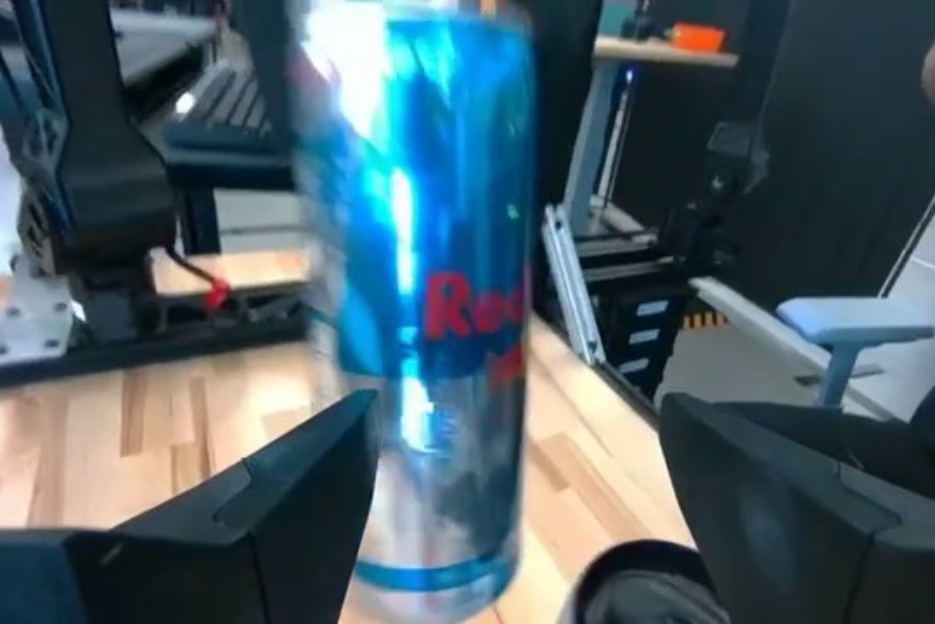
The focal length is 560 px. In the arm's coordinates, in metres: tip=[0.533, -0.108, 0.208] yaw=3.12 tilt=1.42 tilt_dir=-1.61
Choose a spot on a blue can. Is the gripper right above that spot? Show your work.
Blue can: pixel (425, 328)
Spot straight below the gripper: (487, 611)
Offset right in the image ≈ -0.020 m
Offset up in the image ≈ 0.012 m
Image right, in the arm's axes = (cos(yaw), sin(yaw)) = (cos(3.12), sin(3.12)) = (-1.000, 0.022)
Image up, in the arm's axes = (-sin(yaw), cos(yaw)) = (-0.022, -1.000)
Move = offset right × image right + offset up × image up = -0.020 × (-1.000, 0.022) + 0.012 × (-0.022, -1.000) = (0.020, -0.012) m
Goal = tip + move = (0.533, -0.108) + (0.020, -0.012) = (0.553, -0.120) m
Length of the move = √(0.020² + (-0.012)²) = 0.023 m
Lined up (within 0.02 m)? 0.023 ≥ 0.02, so no
